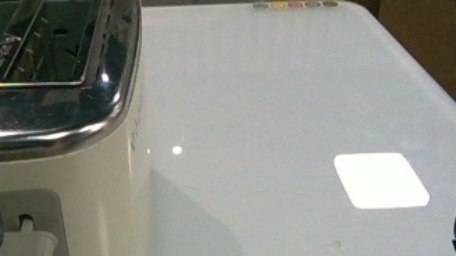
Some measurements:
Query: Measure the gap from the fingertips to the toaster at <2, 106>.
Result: Approx. 7.5 in.
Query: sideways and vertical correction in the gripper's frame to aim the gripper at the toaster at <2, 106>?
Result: 3.4 in to the left, 2.8 in down.
